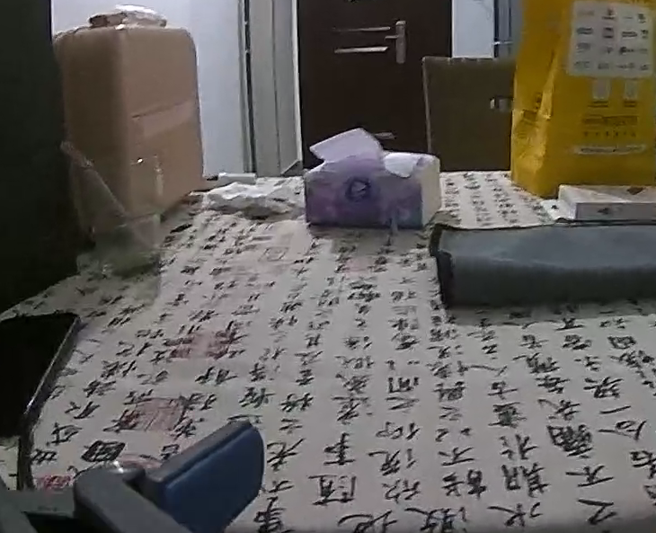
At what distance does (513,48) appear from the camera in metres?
3.16

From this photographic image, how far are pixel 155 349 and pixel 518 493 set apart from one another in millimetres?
273

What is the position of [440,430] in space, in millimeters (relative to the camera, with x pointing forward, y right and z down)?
(335, 56, 84)

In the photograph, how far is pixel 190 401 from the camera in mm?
385

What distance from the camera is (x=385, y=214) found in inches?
27.70

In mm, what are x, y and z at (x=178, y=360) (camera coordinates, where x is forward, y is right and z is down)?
(434, -100, 61)

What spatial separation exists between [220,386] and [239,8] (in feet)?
11.84

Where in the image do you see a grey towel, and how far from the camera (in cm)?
(609,263), 48.0 cm

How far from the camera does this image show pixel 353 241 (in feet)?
2.21

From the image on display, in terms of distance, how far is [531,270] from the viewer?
0.47 m

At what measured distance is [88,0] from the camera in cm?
285.1

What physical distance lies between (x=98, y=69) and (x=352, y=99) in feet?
14.61

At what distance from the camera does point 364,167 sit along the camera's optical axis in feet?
2.29

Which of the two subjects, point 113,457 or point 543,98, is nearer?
point 113,457

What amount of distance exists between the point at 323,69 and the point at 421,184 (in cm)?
445.7

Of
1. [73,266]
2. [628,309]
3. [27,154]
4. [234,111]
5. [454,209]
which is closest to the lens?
[628,309]

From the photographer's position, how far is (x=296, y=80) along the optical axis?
498.3cm

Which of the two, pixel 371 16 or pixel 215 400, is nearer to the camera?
pixel 215 400

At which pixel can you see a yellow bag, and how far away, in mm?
(587, 77), 736 mm

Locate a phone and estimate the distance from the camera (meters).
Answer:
(7, 374), 0.405 meters
